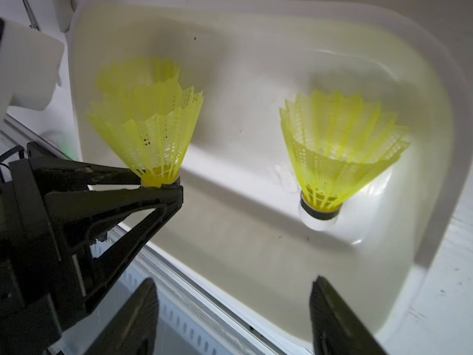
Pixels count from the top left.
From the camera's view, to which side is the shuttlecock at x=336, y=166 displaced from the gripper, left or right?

right

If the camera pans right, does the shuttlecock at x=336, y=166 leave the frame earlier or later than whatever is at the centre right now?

later

